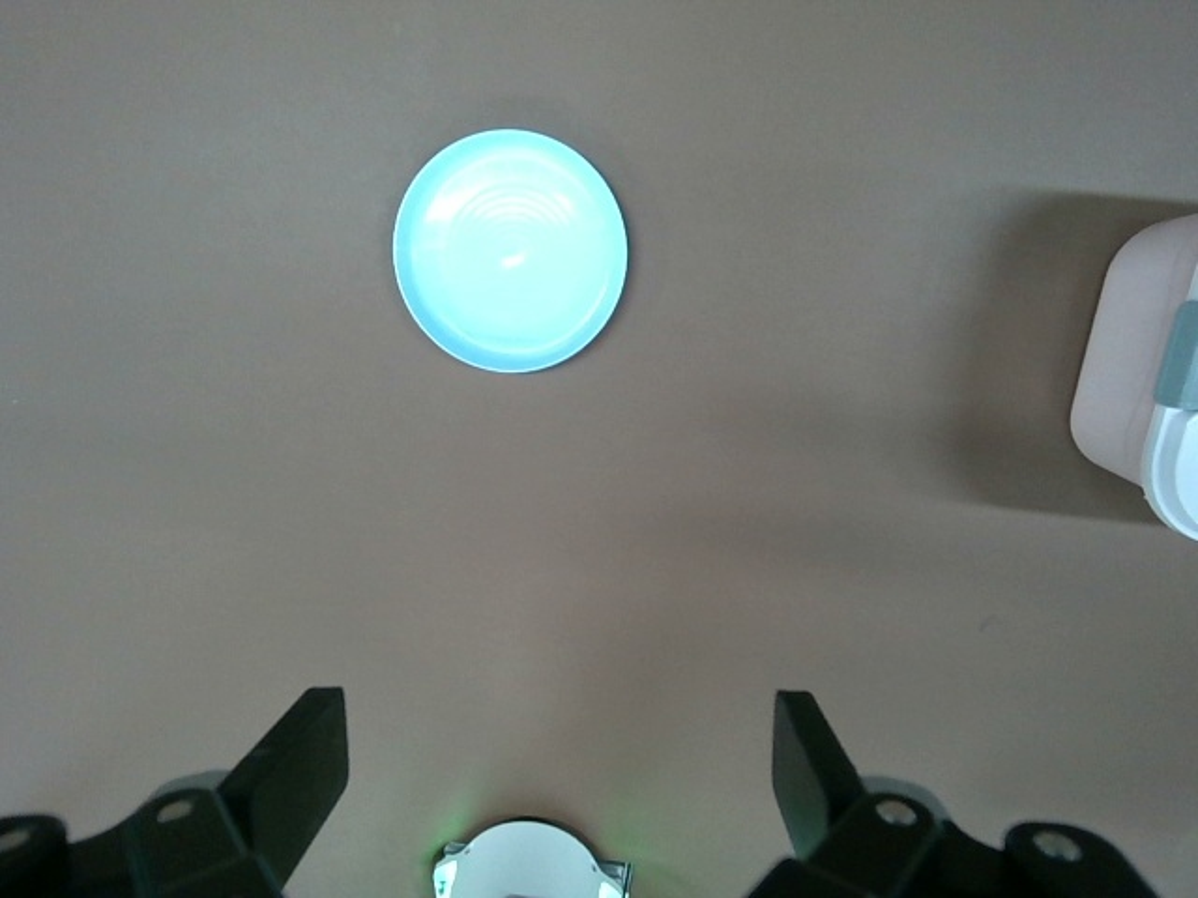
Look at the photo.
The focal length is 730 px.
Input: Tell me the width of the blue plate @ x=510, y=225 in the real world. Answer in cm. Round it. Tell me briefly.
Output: The real-world width of the blue plate @ x=510, y=225 is close to 18 cm.
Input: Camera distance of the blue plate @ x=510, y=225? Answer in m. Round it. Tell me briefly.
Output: The blue plate @ x=510, y=225 is at a depth of 0.57 m.
